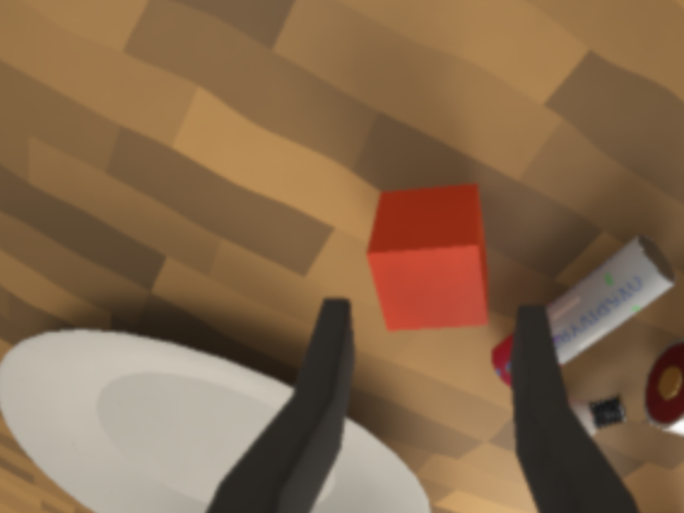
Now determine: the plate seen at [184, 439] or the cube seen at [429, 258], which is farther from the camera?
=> the plate
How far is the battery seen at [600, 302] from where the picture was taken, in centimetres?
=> ~16.9 cm
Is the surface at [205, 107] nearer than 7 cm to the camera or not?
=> no
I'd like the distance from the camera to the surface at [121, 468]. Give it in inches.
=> ~12.4 in
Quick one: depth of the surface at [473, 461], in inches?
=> ~10.3 in
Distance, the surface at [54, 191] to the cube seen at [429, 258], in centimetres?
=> ~13.6 cm
